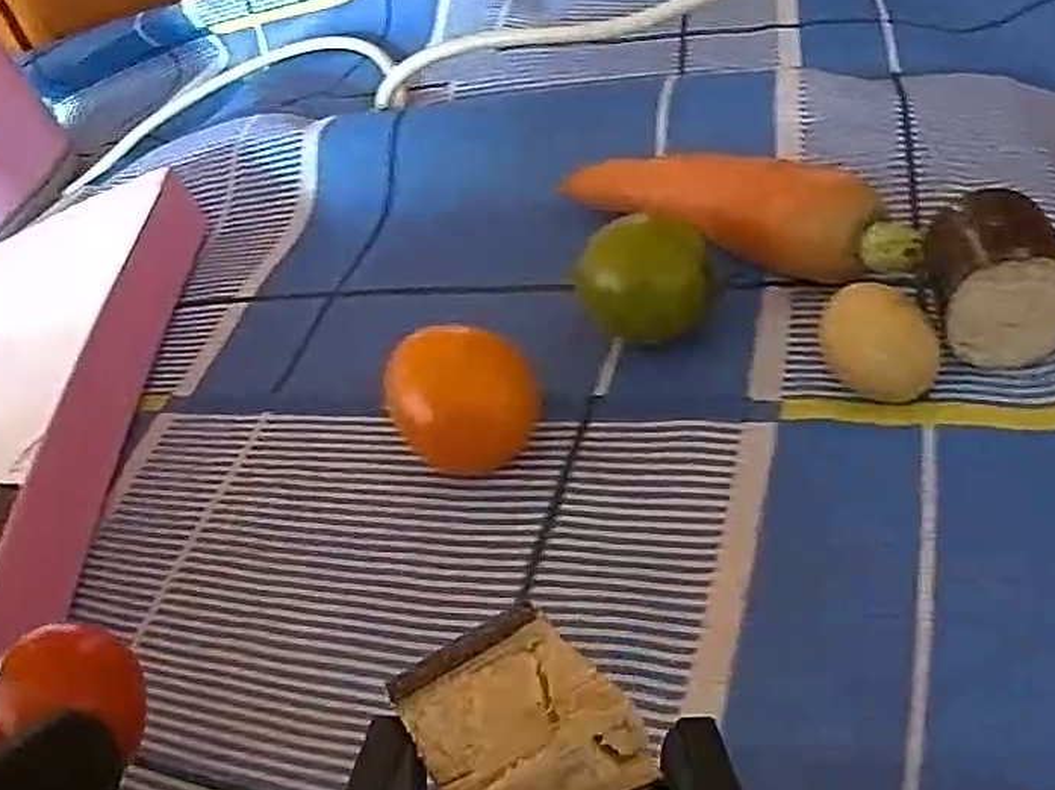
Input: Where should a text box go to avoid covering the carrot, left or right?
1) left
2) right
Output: 1) left
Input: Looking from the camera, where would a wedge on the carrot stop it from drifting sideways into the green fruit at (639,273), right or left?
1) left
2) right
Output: 1) left
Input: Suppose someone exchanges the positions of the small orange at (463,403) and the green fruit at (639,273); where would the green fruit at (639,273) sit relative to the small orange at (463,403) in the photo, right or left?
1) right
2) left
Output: 2) left
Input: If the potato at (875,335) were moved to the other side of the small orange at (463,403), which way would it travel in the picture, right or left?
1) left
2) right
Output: 1) left
